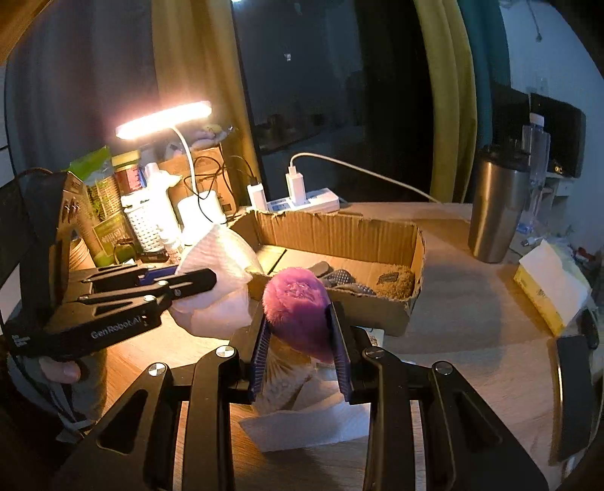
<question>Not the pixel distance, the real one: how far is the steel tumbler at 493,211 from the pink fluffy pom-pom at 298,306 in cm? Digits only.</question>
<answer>29.8</answer>
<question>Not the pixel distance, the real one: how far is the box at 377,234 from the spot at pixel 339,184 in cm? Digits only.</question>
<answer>66.5</answer>
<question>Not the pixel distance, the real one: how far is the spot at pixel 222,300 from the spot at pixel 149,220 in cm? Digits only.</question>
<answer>34.6</answer>
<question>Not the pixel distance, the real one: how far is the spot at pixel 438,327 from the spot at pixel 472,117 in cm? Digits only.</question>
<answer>84.5</answer>
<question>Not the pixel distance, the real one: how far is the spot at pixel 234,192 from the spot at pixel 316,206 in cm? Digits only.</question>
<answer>20.8</answer>
